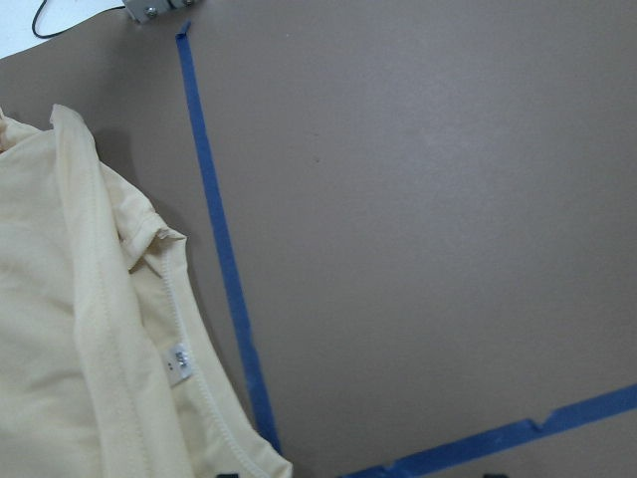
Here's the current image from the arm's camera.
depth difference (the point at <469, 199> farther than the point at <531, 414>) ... 5.2 cm
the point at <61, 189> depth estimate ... 31.7 cm
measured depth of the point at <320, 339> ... 25.6 cm
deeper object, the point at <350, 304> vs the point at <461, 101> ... the point at <461, 101>
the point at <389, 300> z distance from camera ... 25.8 cm
